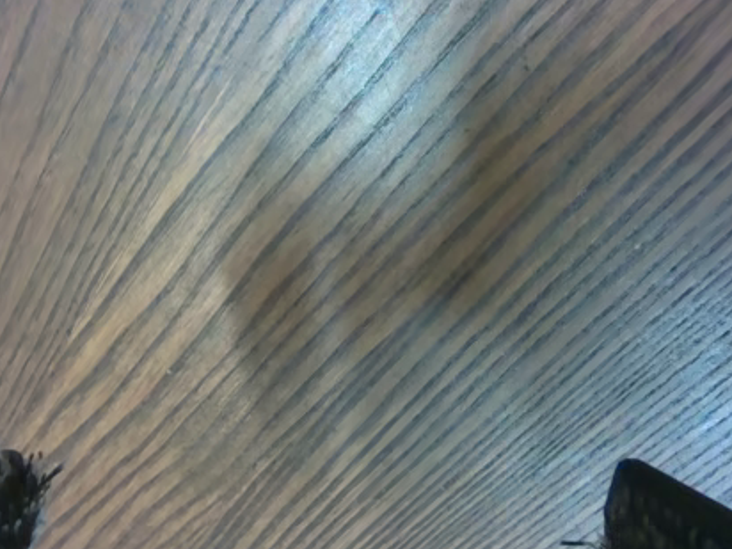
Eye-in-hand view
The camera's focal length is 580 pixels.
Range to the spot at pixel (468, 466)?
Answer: 6.4 inches
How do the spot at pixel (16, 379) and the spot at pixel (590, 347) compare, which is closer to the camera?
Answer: The spot at pixel (590, 347)
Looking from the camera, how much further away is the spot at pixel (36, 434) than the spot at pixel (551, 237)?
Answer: 1.9 inches
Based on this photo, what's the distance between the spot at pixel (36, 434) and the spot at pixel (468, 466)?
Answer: 5.6 inches
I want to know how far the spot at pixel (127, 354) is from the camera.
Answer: 6.7 inches
